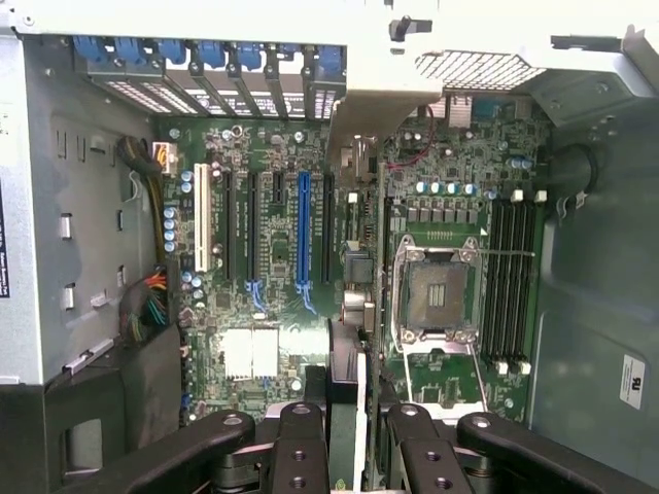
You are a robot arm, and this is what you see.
Along the camera's viewing axis, the motherboard at pixel 268,309 is 13.6 inches out.
Of the processor socket at pixel 432,293 and the spot at pixel 102,66, the lower depth value goes to the spot at pixel 102,66.
Of the spot at pixel 243,178 and the spot at pixel 648,120, the one nearer the lens is the spot at pixel 648,120.
Of the spot at pixel 41,16 and the spot at pixel 244,140, the shallower in depth is the spot at pixel 41,16.
The distance separating the spot at pixel 648,120 and the motherboard at pixel 268,309 is roughly 11.4 inches.
